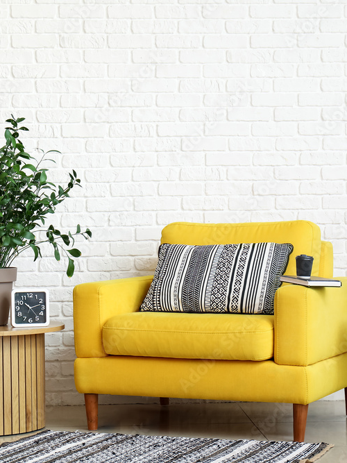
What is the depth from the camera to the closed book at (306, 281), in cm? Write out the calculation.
Edge pixels: (280, 280), (341, 283)
Physical size across the line of sight ≈ 24.0 cm
Size in pixels = √((341 - 280)² + (283 - 280)²) = 61 px
Focal length ≈ 640 px
Depth = focal length × physical size / size in pixels = 640 × 24.0 / 61 = 251.8 cm
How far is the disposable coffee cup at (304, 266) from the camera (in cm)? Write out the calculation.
Edge pixels: (304, 254), (304, 278)
Physical size across the line of sight ≈ 9.7 cm
Size in pixels = 278 - 254 = 24 px
Depth = focal length × physical size / size in pixels = 640 × 9.7 / 24 = 258.7 cm
